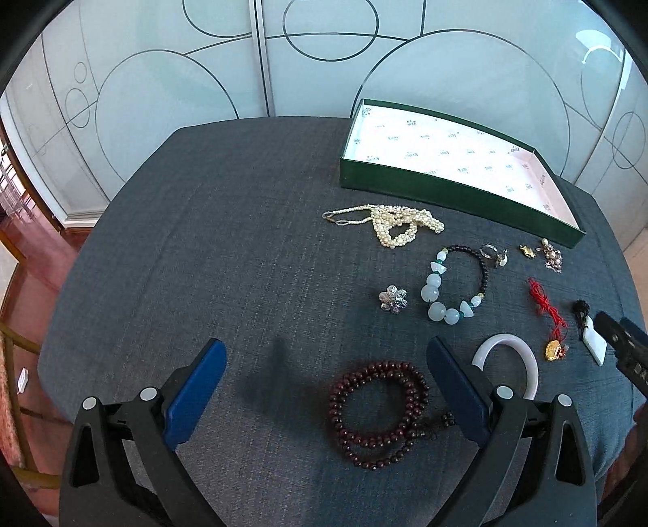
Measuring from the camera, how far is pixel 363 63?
29.8 centimetres

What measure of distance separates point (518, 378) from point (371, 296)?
0.143 m

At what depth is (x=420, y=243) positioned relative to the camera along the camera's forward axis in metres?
0.211

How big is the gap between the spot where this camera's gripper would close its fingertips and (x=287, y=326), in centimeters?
5.0

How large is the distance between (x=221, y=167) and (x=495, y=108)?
0.473 meters

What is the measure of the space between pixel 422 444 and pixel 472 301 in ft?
0.381

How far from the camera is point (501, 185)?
26.5 cm

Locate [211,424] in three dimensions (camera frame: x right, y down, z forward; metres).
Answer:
(-0.077, 0.104, 0.131)

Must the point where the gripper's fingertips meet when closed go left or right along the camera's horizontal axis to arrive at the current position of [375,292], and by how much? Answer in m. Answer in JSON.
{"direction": "right", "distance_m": 0.037}

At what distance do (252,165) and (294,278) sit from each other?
17.5 centimetres

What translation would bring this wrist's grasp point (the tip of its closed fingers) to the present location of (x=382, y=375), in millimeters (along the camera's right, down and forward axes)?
(36, 31, 14)

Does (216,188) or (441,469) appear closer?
(441,469)

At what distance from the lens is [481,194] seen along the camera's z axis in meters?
0.205

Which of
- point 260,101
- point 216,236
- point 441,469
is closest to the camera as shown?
point 441,469

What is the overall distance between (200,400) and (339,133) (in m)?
0.357

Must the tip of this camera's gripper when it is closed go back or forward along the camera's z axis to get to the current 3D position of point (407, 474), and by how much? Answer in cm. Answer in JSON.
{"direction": "back", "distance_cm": 1.9}

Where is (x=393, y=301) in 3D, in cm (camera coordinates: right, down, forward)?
(4.8, 2.2, 17.3)

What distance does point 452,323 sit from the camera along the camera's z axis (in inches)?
6.51

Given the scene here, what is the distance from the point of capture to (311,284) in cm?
18.9

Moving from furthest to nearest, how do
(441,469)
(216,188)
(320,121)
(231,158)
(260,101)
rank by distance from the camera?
(260,101)
(320,121)
(231,158)
(216,188)
(441,469)

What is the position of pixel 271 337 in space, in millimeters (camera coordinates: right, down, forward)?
(-38, 46, 167)

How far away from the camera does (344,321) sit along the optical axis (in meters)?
0.173

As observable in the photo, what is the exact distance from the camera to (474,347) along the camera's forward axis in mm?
158

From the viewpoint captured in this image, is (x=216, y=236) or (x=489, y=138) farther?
(x=489, y=138)

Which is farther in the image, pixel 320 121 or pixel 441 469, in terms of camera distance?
pixel 320 121

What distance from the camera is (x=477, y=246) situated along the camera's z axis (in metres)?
0.210

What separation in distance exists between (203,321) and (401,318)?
150mm
